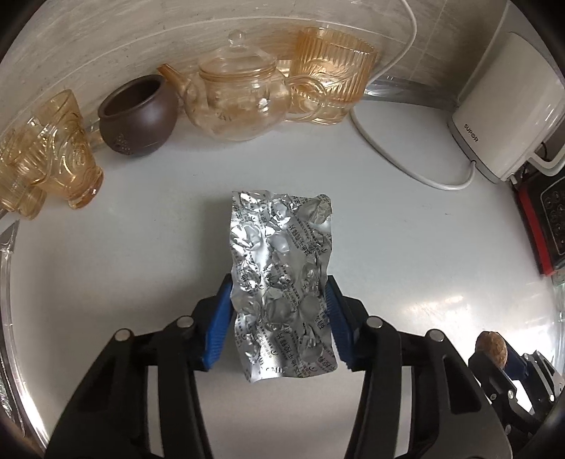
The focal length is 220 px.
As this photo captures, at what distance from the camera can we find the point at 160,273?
0.12m

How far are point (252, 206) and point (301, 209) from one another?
0.097 feet

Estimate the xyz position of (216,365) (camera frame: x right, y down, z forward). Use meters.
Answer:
(-0.036, 0.080, 0.106)

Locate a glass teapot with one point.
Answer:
(237, 99)

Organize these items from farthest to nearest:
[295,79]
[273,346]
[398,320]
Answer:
[295,79], [398,320], [273,346]

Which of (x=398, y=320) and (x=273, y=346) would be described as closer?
(x=273, y=346)

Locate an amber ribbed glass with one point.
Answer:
(332, 74)

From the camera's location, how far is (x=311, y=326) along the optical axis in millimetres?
105

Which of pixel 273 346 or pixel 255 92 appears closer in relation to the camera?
pixel 273 346

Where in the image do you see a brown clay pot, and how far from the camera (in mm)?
(138, 117), 120 mm

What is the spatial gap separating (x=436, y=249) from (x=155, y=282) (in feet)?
0.72

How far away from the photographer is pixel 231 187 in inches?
6.12

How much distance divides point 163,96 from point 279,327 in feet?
0.59

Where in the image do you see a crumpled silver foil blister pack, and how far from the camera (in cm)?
[283,254], 12.3 cm

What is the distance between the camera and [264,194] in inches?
5.26

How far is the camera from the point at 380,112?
0.23m

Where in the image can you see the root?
(491, 348)

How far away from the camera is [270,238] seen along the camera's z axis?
125 mm

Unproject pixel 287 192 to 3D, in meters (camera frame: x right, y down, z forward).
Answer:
(0.007, -0.027, 0.158)

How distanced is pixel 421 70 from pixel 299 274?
360mm

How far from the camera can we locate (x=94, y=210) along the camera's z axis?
0.14 metres

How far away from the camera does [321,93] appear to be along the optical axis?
168mm
